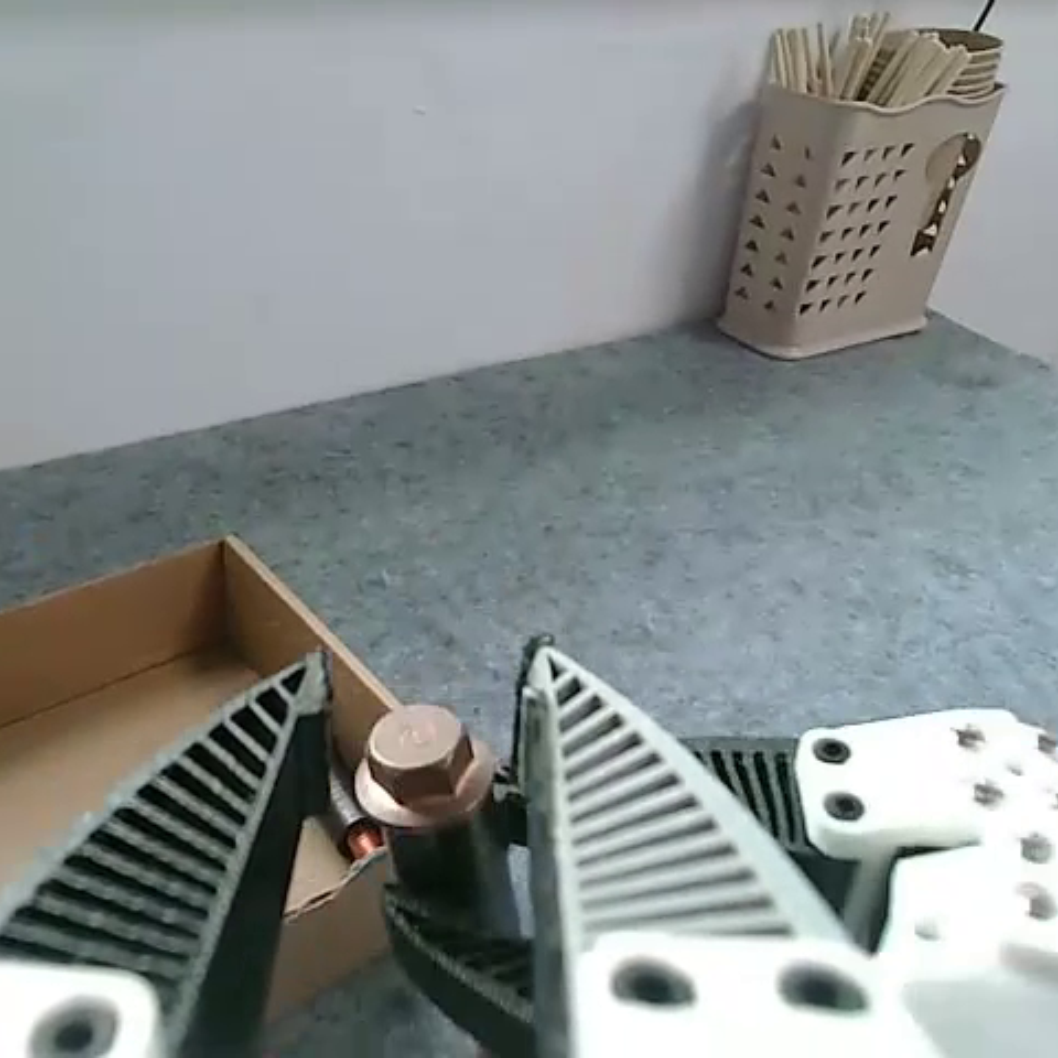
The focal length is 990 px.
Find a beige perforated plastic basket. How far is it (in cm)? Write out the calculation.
Position in the image: (838, 245)
Opposite edges: (834, 350), (881, 108)
Size in pixels = sqrt((881 - 834)^2 + (350 - 108)^2) = 247 px
Actual size ≈ 15.2 cm
Depth = focal length * actual size / size in pixels = 990 * 15.2 / 247 = 60.9 cm
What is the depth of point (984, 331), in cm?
82.1
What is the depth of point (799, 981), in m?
0.071
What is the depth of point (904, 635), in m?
0.424
